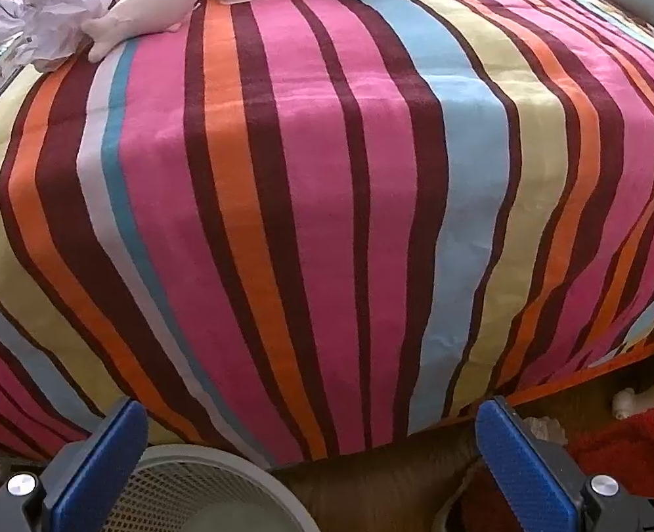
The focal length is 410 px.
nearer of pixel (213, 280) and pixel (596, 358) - pixel (213, 280)
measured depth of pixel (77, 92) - 16.7 centimetres
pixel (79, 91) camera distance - 16.7 centimetres
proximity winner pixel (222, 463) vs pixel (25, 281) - pixel (25, 281)
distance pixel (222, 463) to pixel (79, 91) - 29.7 centimetres
